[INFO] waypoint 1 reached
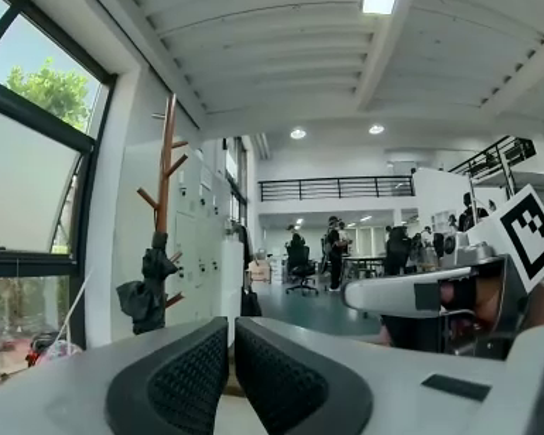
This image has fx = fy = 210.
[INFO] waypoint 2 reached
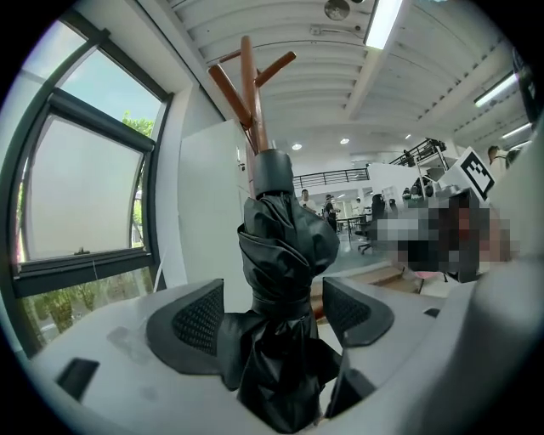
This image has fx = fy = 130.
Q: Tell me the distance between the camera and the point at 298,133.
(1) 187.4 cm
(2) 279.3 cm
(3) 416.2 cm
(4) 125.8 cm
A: 1
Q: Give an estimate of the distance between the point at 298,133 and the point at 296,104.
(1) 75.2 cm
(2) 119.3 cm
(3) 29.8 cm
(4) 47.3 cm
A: 4
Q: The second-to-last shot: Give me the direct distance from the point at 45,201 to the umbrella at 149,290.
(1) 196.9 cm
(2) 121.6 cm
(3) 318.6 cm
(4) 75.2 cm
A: 2
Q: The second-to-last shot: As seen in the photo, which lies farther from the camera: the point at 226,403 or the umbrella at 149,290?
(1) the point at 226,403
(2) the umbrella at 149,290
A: 1
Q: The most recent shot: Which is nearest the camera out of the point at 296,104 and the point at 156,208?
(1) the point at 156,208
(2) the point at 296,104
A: 1
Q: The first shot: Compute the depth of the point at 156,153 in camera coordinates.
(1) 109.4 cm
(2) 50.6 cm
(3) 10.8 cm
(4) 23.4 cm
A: 1
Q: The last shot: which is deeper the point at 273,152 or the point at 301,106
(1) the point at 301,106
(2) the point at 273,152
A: 1
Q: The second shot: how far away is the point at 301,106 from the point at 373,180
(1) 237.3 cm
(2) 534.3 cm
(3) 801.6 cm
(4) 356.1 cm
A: 2
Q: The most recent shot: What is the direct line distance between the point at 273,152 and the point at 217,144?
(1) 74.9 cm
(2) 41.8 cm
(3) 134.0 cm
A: 1
